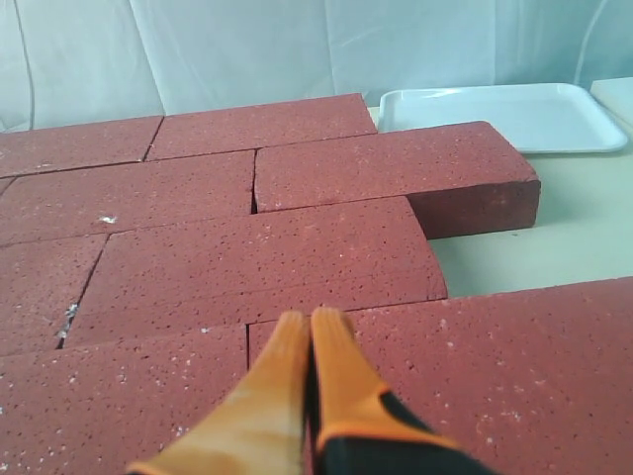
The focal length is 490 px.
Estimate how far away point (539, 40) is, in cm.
67.0
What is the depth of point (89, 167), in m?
0.487
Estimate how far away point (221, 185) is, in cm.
43.6
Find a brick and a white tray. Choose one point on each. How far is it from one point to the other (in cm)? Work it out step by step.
Brick: at (467, 183), depth ≈ 39.9 cm
White tray: at (541, 118), depth ≈ 59.7 cm
Difference across the image ≈ 17.7 cm
Depth difference = 59.7 − 39.9 = 19.8 cm
Straight-line distance = √(difference across the image² + depth difference²) = √(17.7² + 19.8²) = 26.6 cm
